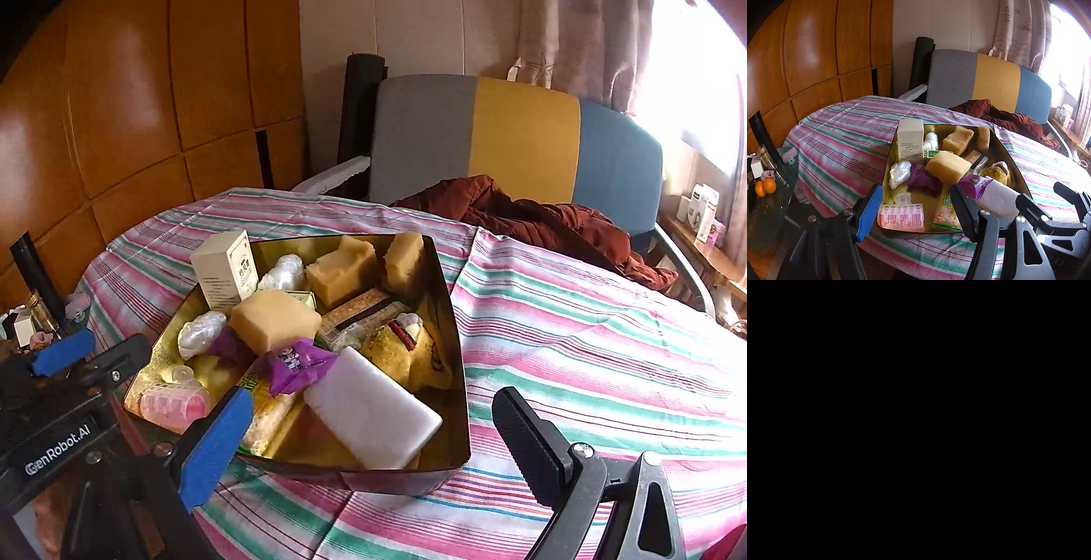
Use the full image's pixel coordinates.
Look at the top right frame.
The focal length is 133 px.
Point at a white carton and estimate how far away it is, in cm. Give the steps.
Location: (910, 140)
Endpoints: (897, 139), (923, 141)
Size in the image = √((923 − 897)² + (141 − 139)²) = 26 px
Physical size ≈ 4.9 cm
Depth = focal length × physical size / size in the image = 133 × 4.9 / 26 = 25.1 cm
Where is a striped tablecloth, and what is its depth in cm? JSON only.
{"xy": [843, 137], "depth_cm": 39.9}
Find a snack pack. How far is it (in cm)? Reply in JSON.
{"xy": [945, 211], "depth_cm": 19.1}
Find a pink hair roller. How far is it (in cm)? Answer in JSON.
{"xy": [900, 217], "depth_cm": 17.4}
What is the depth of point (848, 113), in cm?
55.8
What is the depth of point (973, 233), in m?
0.061
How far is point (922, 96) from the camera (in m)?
1.082
